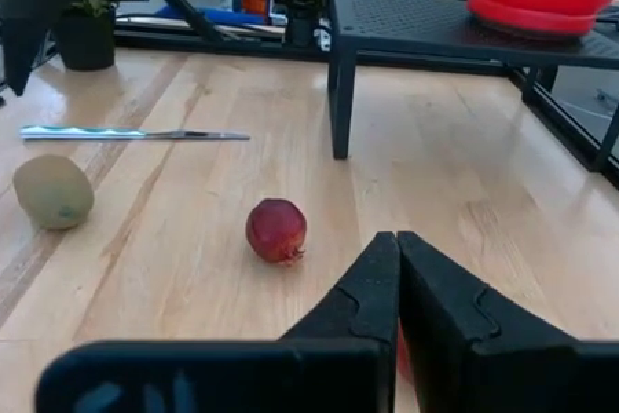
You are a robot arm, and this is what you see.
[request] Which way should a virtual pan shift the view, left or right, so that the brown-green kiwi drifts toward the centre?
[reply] left
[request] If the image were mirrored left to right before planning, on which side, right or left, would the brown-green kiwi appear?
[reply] right
